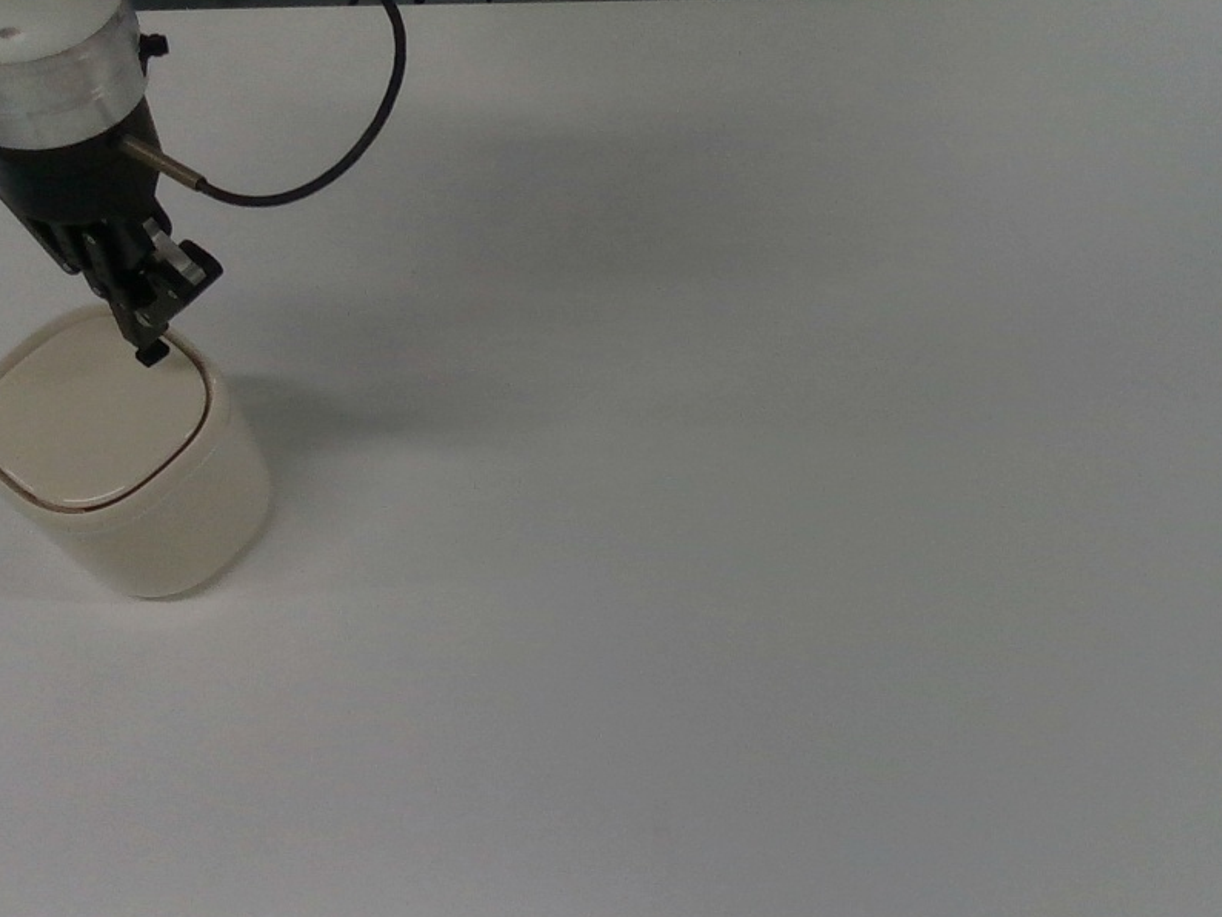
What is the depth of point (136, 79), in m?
0.584
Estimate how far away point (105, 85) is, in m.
0.566
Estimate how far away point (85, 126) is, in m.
0.572
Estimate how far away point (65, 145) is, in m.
0.592
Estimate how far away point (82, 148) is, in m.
0.592
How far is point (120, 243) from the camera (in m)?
0.654
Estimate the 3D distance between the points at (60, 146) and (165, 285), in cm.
9.2
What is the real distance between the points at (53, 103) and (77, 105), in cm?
1.0
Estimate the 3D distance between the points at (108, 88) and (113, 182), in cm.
5.5
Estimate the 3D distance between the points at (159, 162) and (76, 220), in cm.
4.7
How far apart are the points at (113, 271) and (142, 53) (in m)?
0.126
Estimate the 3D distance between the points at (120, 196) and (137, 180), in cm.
1.0
